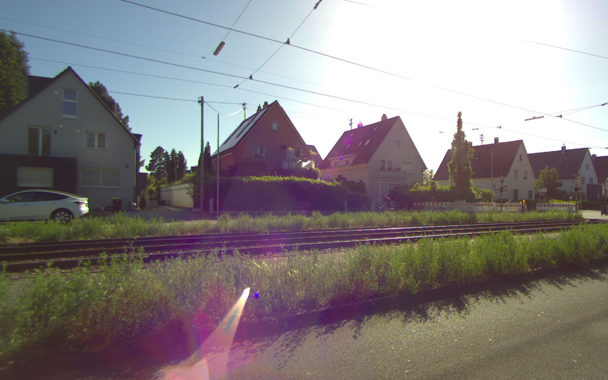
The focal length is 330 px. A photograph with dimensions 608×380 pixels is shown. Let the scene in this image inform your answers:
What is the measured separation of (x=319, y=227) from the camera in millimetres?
14530

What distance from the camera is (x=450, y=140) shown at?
38.1m

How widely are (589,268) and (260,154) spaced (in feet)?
91.1

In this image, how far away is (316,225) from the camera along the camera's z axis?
47.8 feet

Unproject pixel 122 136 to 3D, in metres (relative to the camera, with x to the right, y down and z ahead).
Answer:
(-14.13, -3.95, 26.38)

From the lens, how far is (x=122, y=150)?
1038 inches

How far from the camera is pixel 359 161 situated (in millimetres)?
38527

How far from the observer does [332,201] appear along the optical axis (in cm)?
2887

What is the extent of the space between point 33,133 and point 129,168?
8291 mm

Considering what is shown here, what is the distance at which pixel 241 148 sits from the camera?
3110cm

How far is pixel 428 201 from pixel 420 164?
1071cm

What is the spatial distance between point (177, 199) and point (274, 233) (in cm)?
2743

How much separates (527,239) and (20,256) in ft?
41.3

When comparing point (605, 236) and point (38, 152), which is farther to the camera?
point (38, 152)

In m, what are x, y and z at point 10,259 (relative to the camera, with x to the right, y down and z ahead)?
(-6.67, 1.52, 7.78)

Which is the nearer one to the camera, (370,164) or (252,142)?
(252,142)

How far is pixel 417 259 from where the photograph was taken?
18.1 feet

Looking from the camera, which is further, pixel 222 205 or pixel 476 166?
pixel 476 166

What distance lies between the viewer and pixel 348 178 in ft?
135

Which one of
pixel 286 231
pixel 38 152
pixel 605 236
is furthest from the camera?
pixel 38 152

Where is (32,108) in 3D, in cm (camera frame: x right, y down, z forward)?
(-1884, -544, 2379)

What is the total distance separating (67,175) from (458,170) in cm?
3650

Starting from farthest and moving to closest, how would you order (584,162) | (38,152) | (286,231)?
(584,162) → (38,152) → (286,231)
